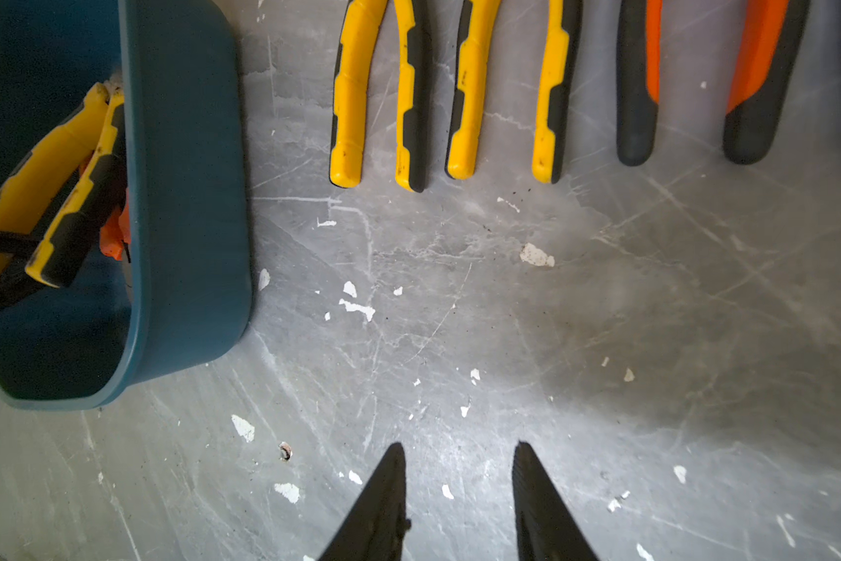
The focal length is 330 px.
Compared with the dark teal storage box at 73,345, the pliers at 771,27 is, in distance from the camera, closer.
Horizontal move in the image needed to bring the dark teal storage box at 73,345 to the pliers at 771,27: right.
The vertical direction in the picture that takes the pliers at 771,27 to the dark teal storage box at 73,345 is down.
